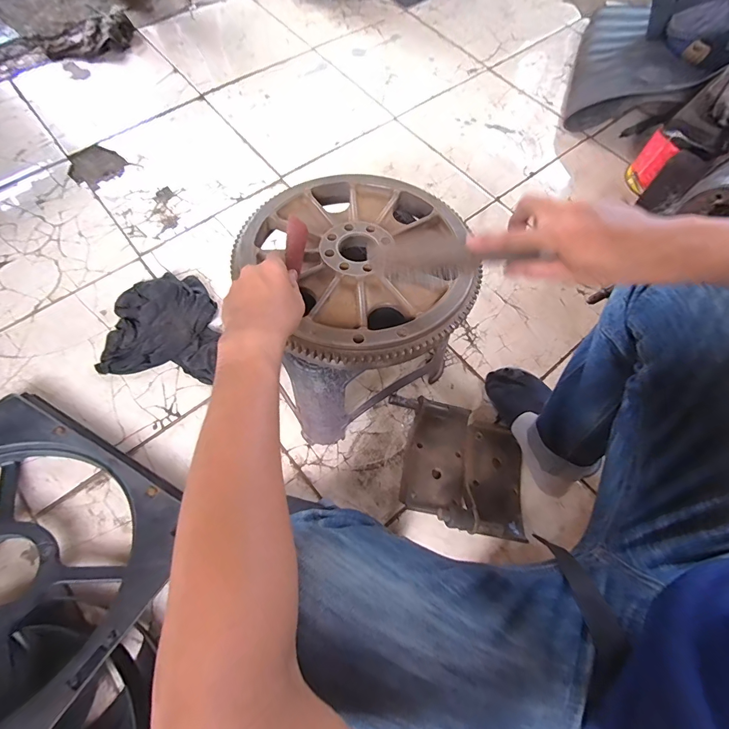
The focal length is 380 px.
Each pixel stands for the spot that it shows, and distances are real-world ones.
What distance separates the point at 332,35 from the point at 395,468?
1.41 meters

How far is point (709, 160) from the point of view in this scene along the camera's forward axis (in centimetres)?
88.4

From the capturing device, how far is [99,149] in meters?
1.01

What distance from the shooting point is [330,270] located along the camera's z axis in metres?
0.48

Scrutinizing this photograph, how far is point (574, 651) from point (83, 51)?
1734 mm

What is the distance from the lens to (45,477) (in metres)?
0.69

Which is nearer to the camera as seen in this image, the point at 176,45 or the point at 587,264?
the point at 587,264

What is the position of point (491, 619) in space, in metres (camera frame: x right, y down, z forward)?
(0.091, 0.183, 0.273)

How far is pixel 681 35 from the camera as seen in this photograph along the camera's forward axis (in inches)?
40.19

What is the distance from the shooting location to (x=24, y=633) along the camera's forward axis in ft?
1.85

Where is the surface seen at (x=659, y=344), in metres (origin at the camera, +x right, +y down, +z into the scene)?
(0.301, -0.021, 0.388)

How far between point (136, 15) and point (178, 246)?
35.25 inches

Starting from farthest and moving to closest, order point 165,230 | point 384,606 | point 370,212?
point 165,230 → point 370,212 → point 384,606

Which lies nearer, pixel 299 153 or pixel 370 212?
pixel 370 212

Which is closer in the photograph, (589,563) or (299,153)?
(589,563)

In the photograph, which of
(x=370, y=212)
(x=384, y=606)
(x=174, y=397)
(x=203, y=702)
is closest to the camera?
(x=203, y=702)

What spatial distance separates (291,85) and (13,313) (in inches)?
37.57

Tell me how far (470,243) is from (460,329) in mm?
476

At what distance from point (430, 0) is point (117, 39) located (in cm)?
105.0

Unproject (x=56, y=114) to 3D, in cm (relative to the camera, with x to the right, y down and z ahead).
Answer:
(-85.5, -69.6, 105.7)

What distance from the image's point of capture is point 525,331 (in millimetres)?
849

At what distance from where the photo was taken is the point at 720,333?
1.155 ft

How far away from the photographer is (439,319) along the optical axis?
0.44 metres
